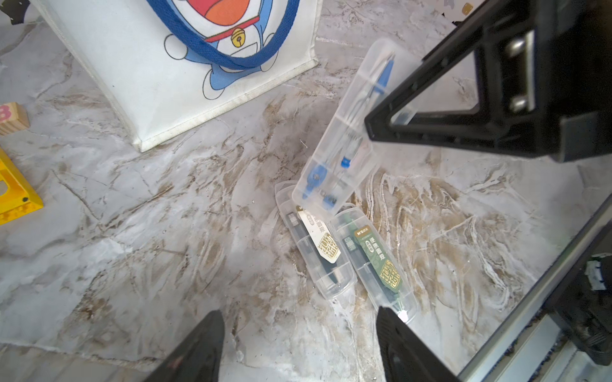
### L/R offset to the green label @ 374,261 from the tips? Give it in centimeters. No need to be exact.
Just about 8 centimetres right.

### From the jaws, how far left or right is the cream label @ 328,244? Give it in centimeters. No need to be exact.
Estimate: 3 centimetres right.

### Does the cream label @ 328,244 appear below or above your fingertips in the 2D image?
The cream label @ 328,244 appears above the fingertips in the 2D image.

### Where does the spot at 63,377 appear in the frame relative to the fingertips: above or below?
The spot at 63,377 appears below the fingertips in the frame.

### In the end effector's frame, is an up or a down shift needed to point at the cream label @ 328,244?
It's down in the gripper's frame.

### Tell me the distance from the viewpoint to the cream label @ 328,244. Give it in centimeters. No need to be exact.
I'd say 24 centimetres.

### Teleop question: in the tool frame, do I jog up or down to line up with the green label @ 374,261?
It's down.

